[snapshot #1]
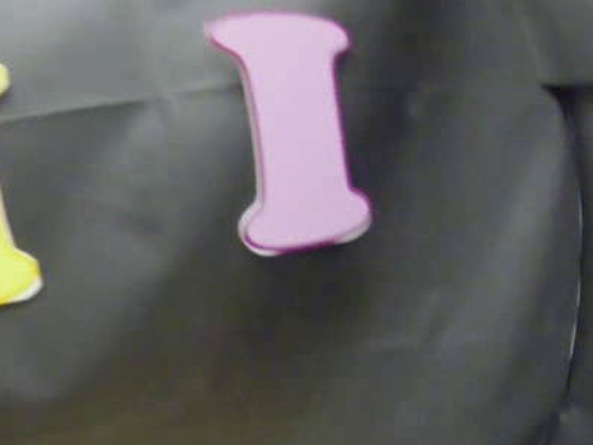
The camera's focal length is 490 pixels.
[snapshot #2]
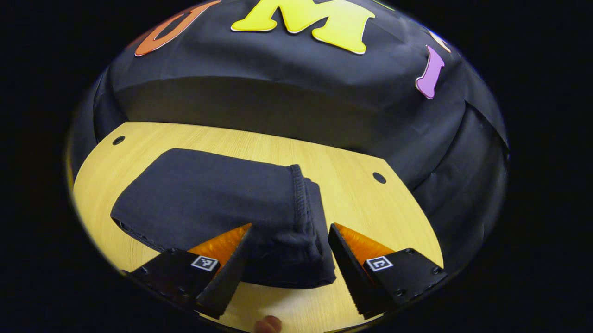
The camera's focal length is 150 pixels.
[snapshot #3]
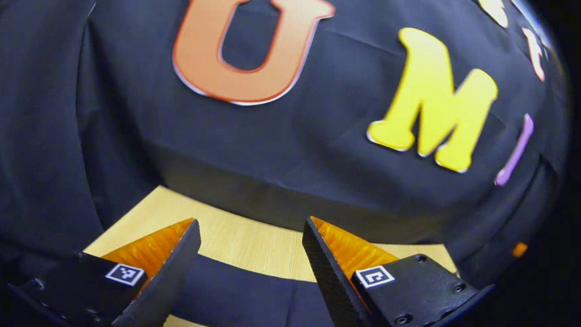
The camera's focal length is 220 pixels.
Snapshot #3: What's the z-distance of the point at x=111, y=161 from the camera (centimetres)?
Looks like 47.5 cm.
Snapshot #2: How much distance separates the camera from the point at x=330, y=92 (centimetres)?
About 32.1 cm from the camera.
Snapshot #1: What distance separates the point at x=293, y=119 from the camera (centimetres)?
54.3 cm from the camera.
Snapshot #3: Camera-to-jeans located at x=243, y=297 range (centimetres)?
I'd estimate 34.5 cm.
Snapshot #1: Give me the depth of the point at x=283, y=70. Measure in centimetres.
It's 54.7 cm away.
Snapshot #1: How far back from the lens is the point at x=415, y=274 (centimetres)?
Looks like 58.2 cm.
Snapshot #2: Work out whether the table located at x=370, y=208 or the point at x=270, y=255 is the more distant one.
It would be the table located at x=370, y=208.
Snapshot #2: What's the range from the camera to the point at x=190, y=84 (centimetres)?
About 25.0 cm.
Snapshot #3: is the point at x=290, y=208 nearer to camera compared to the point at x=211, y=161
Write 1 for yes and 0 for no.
0
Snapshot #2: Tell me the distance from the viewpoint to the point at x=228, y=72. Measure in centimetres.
Depth: 25.1 cm.
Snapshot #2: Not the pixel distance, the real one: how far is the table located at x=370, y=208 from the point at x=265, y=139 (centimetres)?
About 34.1 cm.
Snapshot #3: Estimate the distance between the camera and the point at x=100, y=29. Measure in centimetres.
Close to 26.1 cm.
